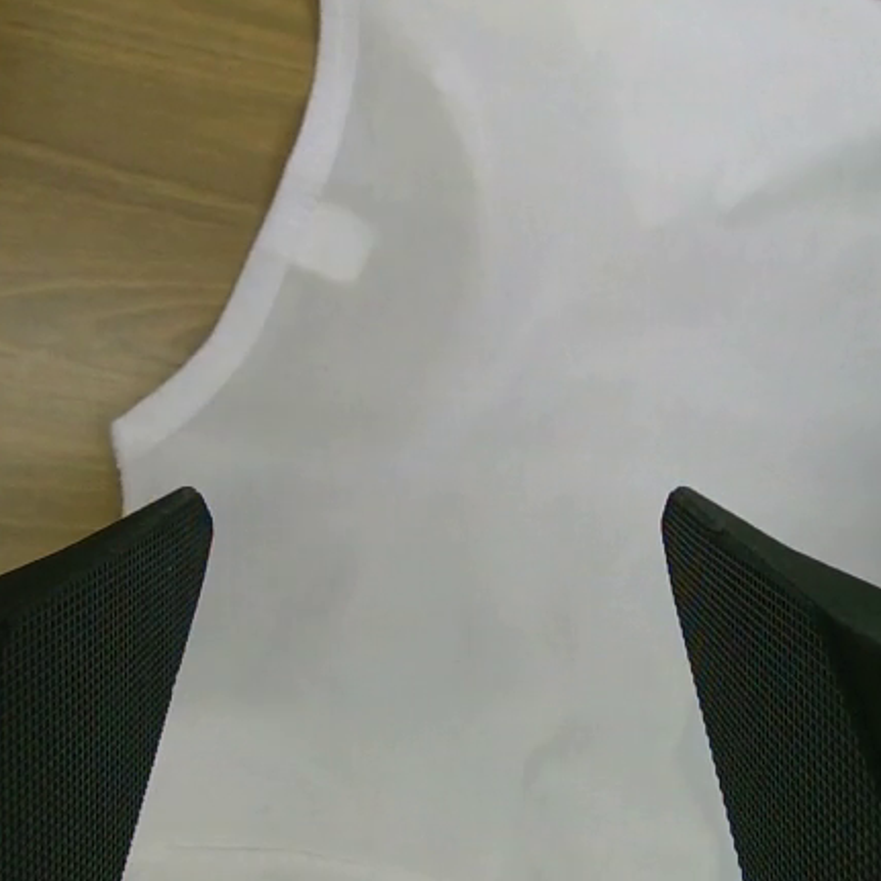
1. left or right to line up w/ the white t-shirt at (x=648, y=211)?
It's right for the white t-shirt at (x=648, y=211).
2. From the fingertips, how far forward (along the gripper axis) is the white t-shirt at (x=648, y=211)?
Approx. 0.189 metres.
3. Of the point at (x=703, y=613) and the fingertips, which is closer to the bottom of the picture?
The point at (x=703, y=613) is closer to the bottom edge than the fingertips.
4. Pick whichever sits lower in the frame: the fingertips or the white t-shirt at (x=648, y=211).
In the frame, the fingertips appear lower than the white t-shirt at (x=648, y=211).
